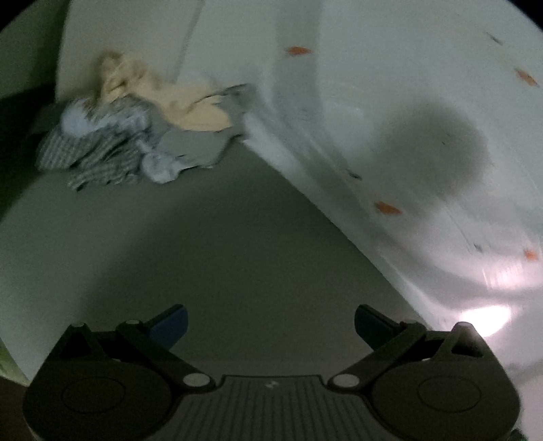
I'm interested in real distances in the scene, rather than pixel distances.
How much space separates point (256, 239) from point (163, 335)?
39.3cm

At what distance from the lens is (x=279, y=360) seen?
1.180ft

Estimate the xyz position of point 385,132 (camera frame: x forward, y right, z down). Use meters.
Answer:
(0.556, 0.275, -0.262)

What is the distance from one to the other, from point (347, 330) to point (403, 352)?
0.445 meters

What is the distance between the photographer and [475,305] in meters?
0.713

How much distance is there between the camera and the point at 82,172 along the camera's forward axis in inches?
14.21

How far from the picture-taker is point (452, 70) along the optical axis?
39.0 centimetres

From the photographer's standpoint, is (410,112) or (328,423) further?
(410,112)

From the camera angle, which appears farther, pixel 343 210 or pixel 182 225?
pixel 343 210

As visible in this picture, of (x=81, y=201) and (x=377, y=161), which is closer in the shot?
(x=81, y=201)

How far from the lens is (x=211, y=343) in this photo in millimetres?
328

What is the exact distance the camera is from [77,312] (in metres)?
0.249

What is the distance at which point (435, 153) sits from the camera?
1.728 ft

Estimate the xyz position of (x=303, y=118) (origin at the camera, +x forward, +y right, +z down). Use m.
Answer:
(0.617, 0.073, -0.313)

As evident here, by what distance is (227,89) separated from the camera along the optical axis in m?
0.602

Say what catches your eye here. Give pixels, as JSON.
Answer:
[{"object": "pale wall", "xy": [135, 30]}]

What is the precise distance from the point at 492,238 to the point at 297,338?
66.5 cm

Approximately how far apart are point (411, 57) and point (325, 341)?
65.8 centimetres
